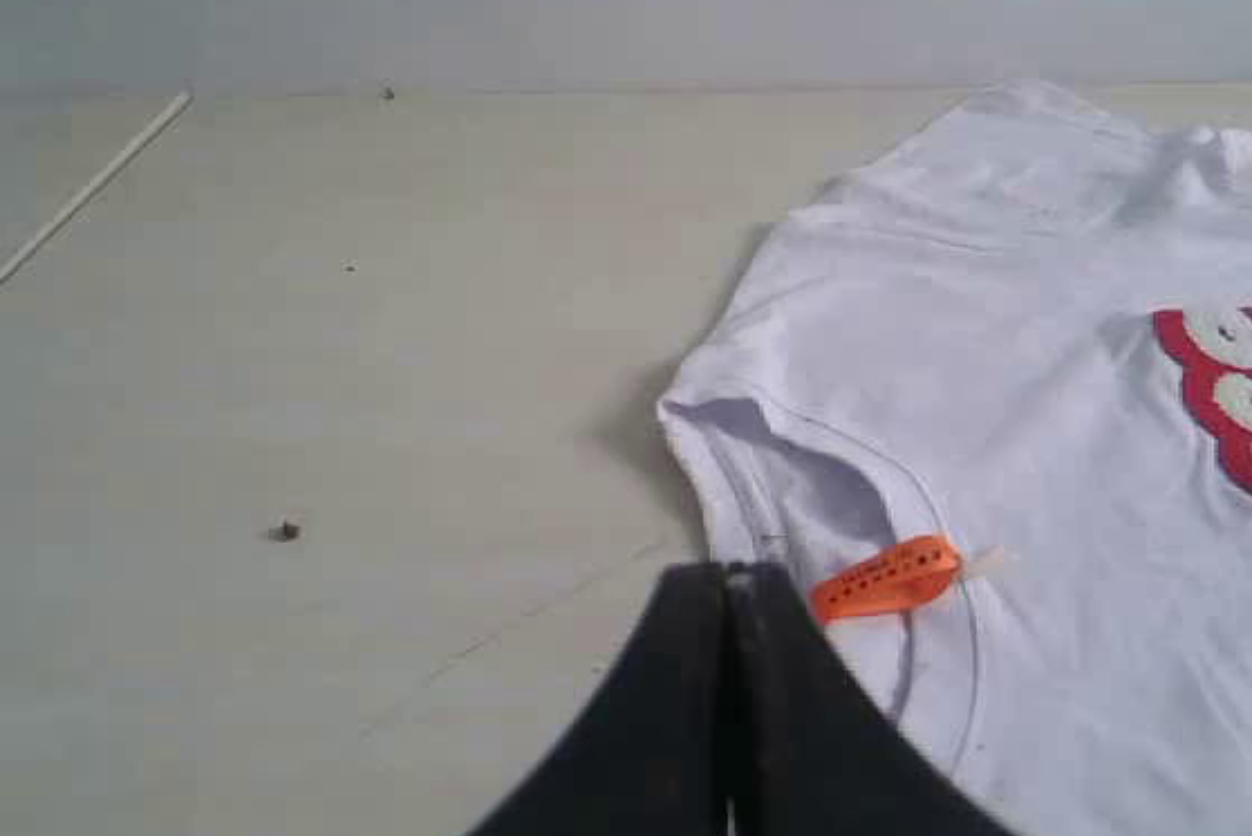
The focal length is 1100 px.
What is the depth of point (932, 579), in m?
0.33
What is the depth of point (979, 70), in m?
0.61
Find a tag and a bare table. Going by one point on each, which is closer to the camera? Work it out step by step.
Tag: at (890, 577), depth ≈ 32.8 cm
Bare table: at (339, 359), depth ≈ 43.4 cm
Compare the depths: 32.8 < 43.4
Closer to the camera: tag
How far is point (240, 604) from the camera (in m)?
0.34
